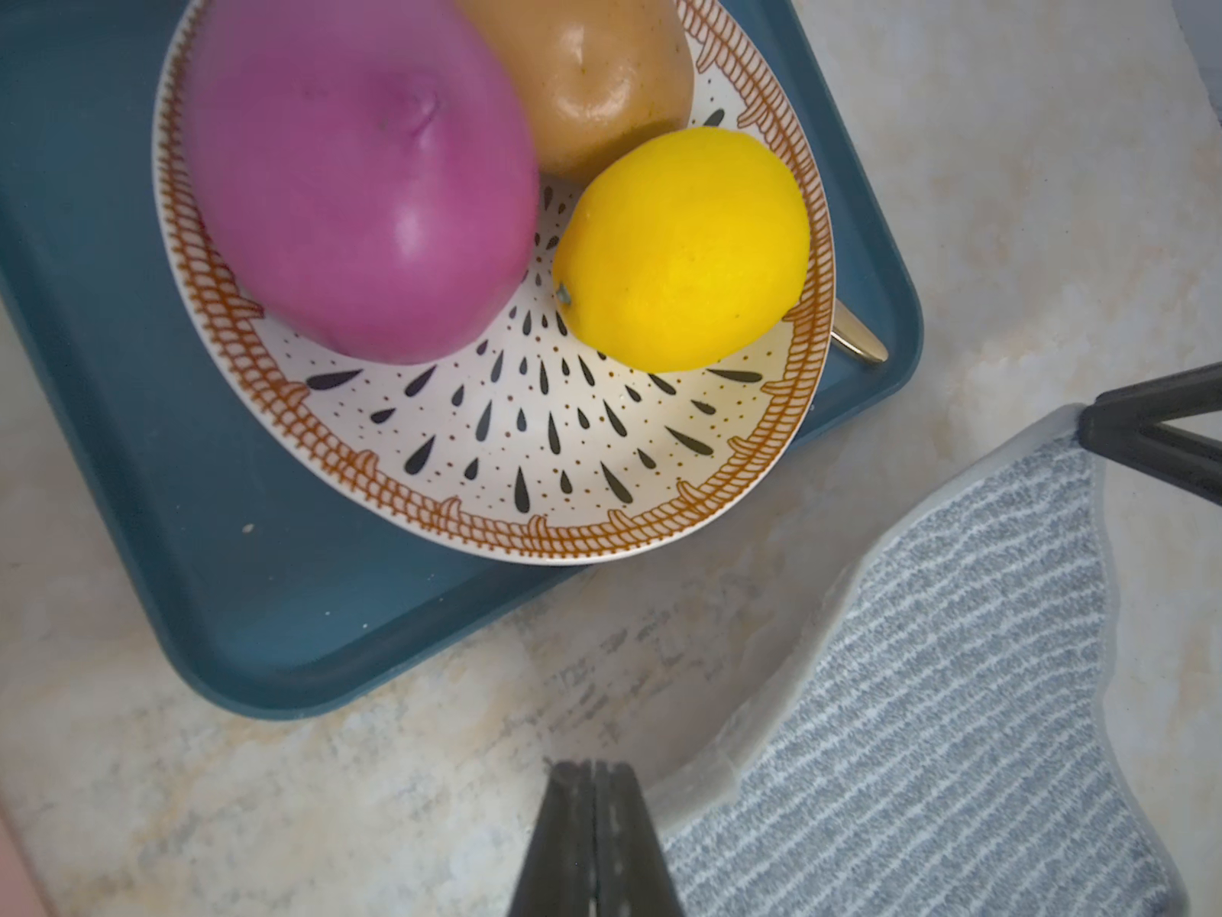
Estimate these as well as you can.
* **the lemon physical width (cm):** 8
* **camera range to the lemon (cm):** 14
